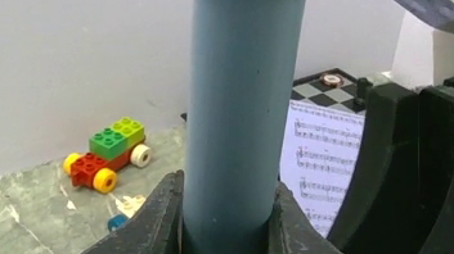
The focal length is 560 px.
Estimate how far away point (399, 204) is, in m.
0.205
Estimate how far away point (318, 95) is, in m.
0.862
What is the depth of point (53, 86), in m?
0.650
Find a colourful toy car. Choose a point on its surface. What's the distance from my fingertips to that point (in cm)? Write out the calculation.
Where the fingertips would meet: pixel (232, 185), depth ≈ 14.9 cm
Colourful toy car: pixel (118, 149), depth ≈ 66.3 cm
Forward = object depth - fingertip depth = 66.3 - 14.9 = 51.4 cm
Right of the fingertips ≈ -15.7 cm
Down from the fingertips ≈ 1.7 cm
Total distance = sqrt(forward^2 + right^2 + down^2) = sqrt(51.4^2 + (-15.7)^2 + 1.7^2) = 53.8 cm
